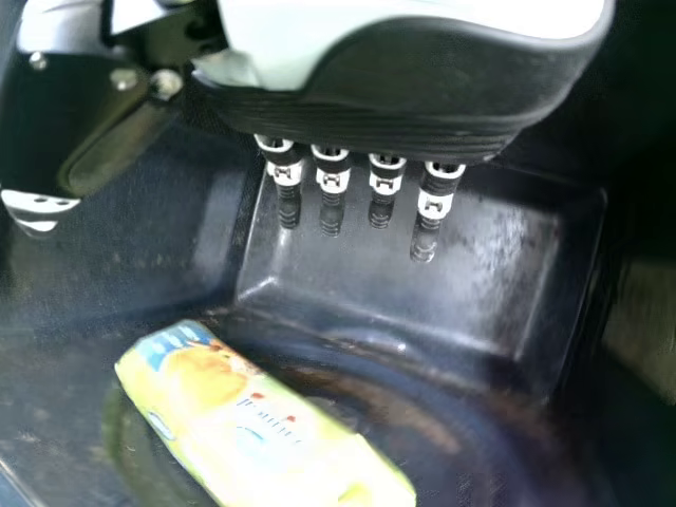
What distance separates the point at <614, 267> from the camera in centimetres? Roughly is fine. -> 21 cm.
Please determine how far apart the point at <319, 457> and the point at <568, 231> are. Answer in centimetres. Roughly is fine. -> 25 cm.
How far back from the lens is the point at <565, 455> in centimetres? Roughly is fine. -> 18 cm.
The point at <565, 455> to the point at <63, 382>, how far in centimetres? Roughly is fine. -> 27 cm.
